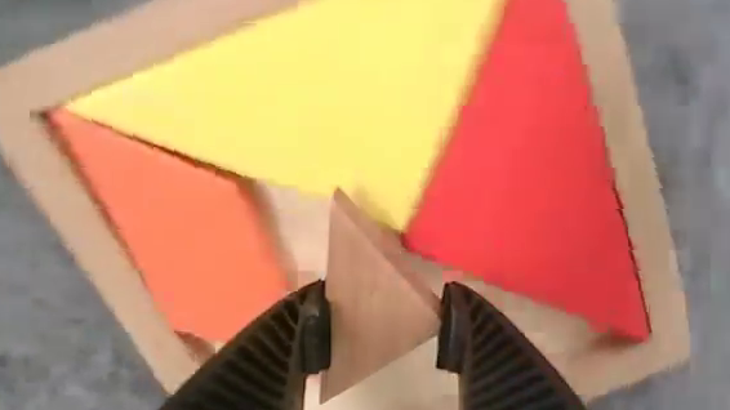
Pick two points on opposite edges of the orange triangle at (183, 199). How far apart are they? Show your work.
Real size ≈ 2.5 cm
Endpoints: (119, 238), (224, 175)
Size in the image = sqrt((224 - 119)^2 + (238 - 175)^2) = 122 px
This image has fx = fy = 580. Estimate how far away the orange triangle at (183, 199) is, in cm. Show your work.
Depth = focal length * real size / size in the image = 580 * 2.5 / 122 = 11.9 cm
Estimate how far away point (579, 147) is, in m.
0.128
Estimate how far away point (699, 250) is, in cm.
16.0
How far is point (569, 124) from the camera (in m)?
0.126
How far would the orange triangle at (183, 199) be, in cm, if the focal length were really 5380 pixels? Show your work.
Depth = focal length * real size / size in the image = 5380 * 2.5 / 122 = 110.2 cm
